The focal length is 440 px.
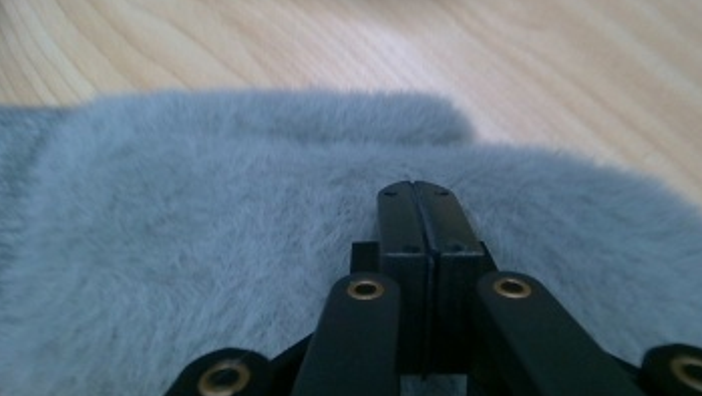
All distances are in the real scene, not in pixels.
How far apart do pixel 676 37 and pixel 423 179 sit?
0.12 meters

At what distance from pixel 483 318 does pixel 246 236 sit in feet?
0.23

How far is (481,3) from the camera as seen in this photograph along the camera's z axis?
16.9 cm

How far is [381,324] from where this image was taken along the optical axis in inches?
2.43

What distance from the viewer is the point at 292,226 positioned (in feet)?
0.38

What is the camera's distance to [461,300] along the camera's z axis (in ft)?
0.25

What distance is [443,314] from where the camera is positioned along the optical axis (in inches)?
2.98

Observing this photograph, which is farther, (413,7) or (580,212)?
(413,7)

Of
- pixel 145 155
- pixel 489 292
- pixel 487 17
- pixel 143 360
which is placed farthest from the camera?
pixel 487 17

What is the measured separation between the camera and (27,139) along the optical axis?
147mm

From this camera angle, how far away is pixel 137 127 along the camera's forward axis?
0.14 meters

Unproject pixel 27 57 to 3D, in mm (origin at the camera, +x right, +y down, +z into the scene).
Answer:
(-126, -55, 175)

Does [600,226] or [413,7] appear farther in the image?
[413,7]

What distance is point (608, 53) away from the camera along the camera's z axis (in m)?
0.15

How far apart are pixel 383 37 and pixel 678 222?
0.12m

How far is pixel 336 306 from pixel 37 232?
9.9 cm

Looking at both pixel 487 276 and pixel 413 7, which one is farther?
pixel 413 7

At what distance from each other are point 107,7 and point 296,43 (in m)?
0.08

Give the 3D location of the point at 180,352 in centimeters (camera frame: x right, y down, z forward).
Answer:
(-3.7, 3.3, 9.7)

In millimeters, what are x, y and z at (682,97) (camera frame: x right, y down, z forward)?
(116, -35, 144)

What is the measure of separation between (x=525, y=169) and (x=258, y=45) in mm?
110

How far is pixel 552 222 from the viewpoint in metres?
0.11

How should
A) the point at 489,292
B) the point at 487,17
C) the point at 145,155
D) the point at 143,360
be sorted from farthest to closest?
the point at 487,17
the point at 145,155
the point at 143,360
the point at 489,292
